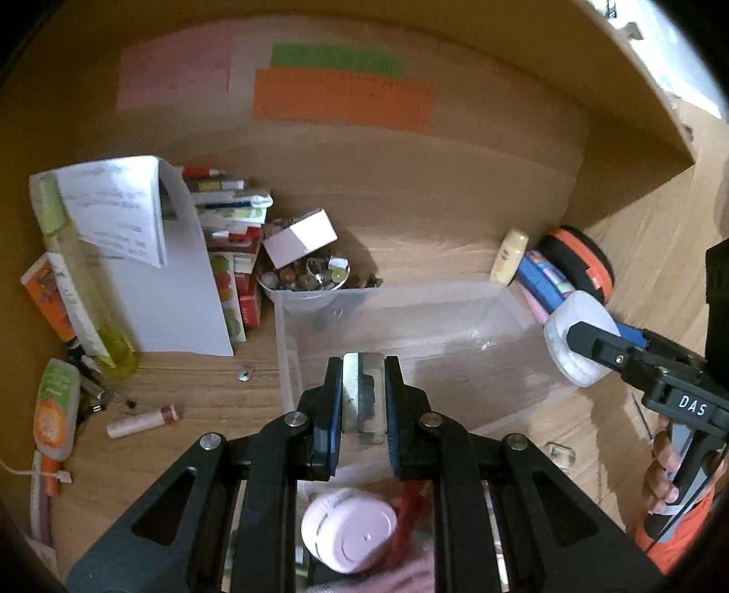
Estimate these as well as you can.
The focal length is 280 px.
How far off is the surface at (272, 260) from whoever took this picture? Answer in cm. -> 27.7
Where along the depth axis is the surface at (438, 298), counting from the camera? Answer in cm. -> 30.3
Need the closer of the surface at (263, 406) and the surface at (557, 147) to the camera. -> surface at (263, 406)
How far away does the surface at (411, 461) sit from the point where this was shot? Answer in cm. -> 6.4
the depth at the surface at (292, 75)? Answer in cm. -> 22.2
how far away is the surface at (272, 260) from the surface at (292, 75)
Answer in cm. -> 20.5
